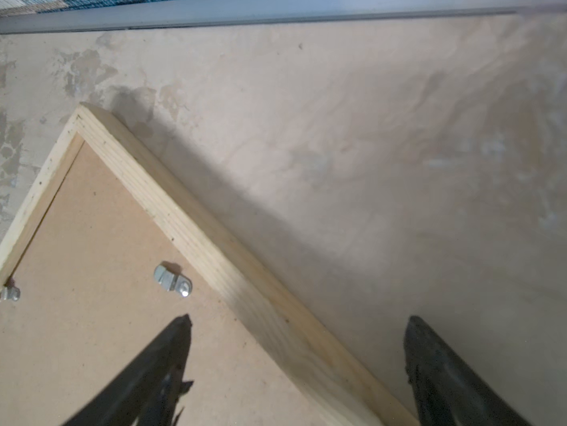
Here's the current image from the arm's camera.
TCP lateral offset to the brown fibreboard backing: 15.2 centimetres left
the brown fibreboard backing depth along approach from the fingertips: 5.1 centimetres
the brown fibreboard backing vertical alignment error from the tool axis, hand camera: 7.5 centimetres down
